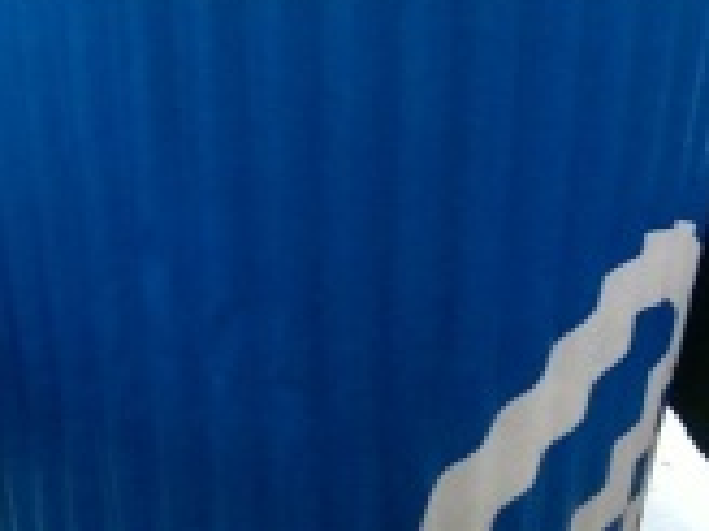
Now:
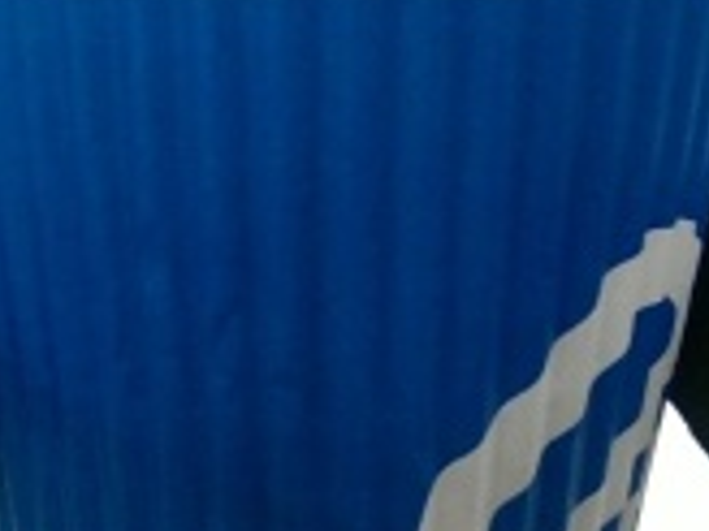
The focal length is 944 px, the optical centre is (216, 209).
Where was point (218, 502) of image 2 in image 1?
on the gripper
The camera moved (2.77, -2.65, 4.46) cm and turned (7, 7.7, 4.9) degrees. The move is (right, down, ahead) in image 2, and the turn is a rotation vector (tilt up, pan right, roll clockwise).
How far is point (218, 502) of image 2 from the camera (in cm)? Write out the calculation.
In image 1: it moves with the camera, so can't triangulate
Depth by eye ≈ 7.0 cm
